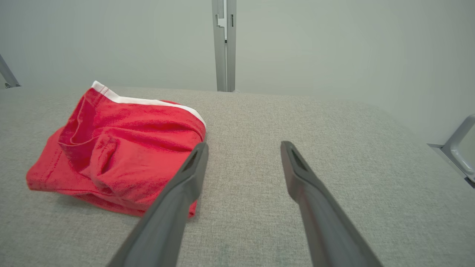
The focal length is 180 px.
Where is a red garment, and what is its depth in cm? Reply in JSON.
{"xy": [112, 157], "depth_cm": 17.6}
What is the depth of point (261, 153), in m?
0.256
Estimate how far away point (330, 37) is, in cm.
60.1
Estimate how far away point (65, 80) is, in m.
0.788
